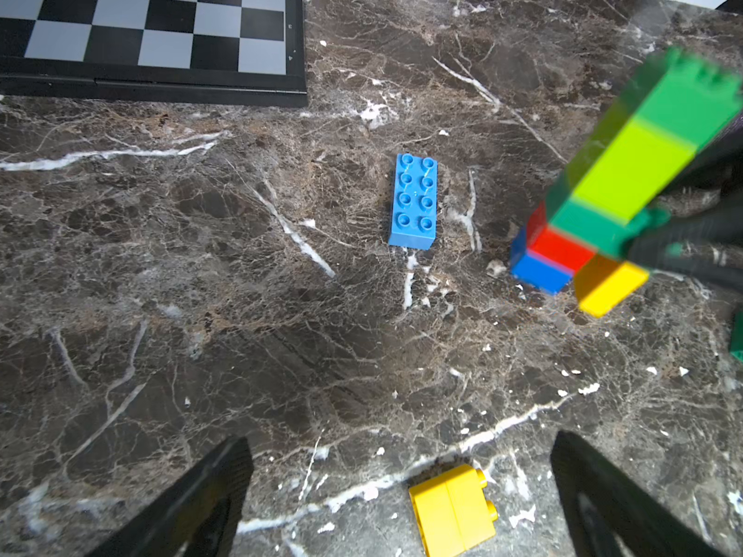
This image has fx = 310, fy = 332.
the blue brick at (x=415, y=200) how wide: About 3.2cm.
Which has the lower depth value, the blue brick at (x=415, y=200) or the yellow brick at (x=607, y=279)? The yellow brick.
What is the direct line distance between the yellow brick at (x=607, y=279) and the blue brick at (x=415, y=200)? About 13.0cm.
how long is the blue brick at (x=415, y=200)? About 6.7cm.
